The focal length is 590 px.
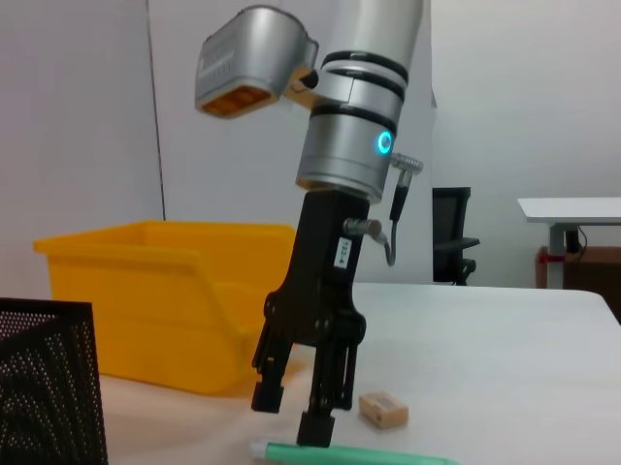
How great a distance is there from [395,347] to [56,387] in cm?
33.1

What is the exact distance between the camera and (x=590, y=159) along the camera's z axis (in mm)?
2641

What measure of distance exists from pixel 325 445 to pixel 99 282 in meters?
0.250

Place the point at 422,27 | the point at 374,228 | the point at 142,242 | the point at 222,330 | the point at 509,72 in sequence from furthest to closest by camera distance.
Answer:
the point at 509,72 → the point at 422,27 → the point at 142,242 → the point at 222,330 → the point at 374,228

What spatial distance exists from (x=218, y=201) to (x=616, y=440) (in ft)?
2.042

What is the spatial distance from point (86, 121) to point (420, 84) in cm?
42.5

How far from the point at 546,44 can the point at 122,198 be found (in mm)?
2354

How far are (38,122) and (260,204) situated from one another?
31.9cm

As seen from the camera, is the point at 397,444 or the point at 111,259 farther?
the point at 111,259

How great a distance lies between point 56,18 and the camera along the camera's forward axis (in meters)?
0.679

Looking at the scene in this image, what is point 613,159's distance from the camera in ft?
8.592

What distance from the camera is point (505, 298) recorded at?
0.711 metres

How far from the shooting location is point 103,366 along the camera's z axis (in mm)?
521

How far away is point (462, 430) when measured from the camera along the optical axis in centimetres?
40.3

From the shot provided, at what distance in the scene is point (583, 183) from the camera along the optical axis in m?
2.666

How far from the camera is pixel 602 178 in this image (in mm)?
2644

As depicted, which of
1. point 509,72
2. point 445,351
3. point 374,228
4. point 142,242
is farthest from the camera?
point 509,72

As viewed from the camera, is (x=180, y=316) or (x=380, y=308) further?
(x=380, y=308)

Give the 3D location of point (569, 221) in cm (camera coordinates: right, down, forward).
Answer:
(87.2, -4.5, 196.3)

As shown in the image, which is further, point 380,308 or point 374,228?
point 380,308

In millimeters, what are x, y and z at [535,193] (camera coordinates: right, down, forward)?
(1057, -192, 2724)

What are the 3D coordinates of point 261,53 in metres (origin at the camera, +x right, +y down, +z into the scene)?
(-0.022, -0.093, 0.305)

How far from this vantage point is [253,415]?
0.437 m
